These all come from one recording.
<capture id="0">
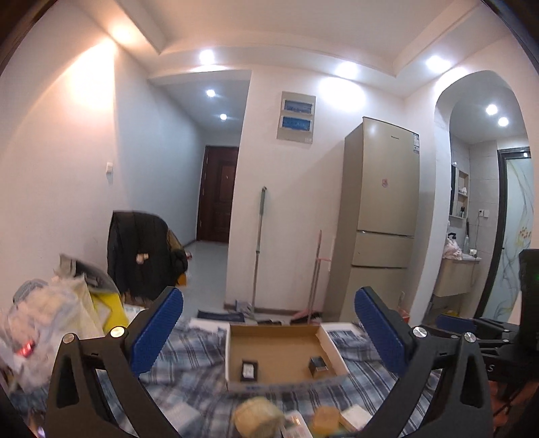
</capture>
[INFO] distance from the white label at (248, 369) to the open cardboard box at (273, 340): 0.13 m
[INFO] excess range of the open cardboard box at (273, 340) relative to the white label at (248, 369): 0.13 m
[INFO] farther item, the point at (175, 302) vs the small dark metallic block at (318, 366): the small dark metallic block at (318, 366)
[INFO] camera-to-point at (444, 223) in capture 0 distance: 1.35 m
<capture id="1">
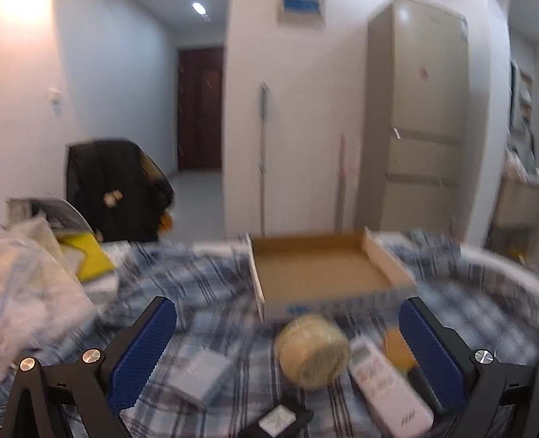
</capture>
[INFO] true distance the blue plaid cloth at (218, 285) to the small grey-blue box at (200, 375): 0.18 m
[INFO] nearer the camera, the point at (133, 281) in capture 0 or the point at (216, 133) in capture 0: the point at (133, 281) in capture 0
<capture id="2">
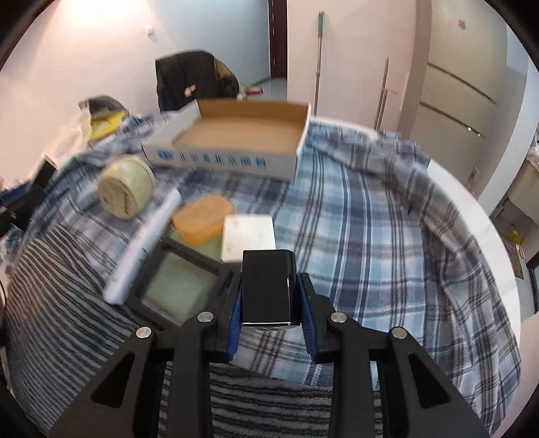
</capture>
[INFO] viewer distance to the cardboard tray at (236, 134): 0.33 m
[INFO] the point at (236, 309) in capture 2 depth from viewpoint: 0.09 m
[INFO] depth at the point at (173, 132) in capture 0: 2.70 m
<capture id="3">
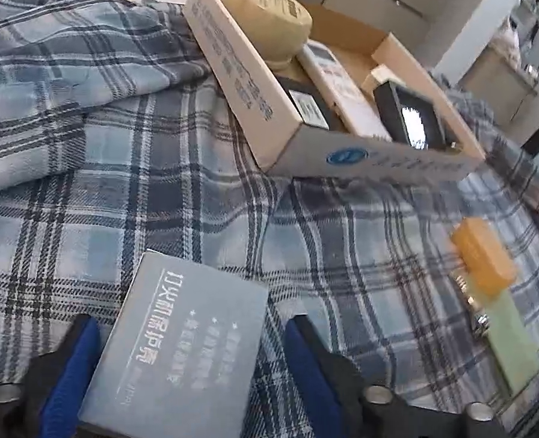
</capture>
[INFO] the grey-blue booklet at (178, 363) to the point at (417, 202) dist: 0.22 m
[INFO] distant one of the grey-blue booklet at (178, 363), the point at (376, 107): the point at (376, 107)
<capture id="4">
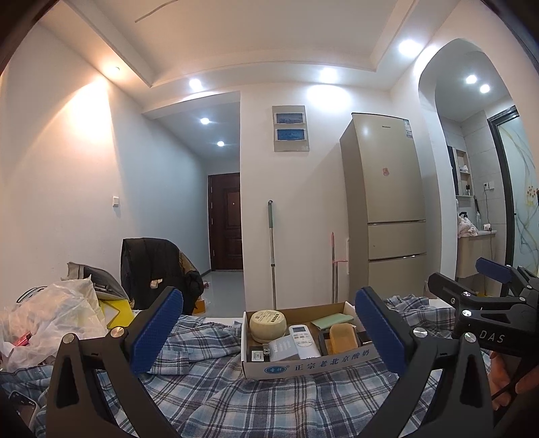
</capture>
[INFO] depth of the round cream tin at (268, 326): 0.35 m
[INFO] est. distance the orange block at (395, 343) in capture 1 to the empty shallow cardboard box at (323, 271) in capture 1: 0.20 m
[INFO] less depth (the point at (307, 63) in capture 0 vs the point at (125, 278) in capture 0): the point at (125, 278) in capture 0
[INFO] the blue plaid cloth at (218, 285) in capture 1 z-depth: 0.41 m
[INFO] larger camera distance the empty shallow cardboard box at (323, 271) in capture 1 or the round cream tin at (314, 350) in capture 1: the empty shallow cardboard box
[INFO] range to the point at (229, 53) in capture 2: 2.19 m
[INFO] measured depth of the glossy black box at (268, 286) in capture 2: 0.10 m
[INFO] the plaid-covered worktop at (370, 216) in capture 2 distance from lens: 0.22 m
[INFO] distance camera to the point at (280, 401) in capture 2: 0.09 m
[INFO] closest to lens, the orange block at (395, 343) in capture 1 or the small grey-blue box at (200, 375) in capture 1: the small grey-blue box
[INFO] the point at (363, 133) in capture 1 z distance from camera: 1.68 m
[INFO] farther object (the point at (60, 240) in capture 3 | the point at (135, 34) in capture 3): the point at (135, 34) in capture 3
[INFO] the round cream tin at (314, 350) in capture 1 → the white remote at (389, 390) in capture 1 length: 0.09 m
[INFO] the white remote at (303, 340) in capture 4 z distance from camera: 0.33 m
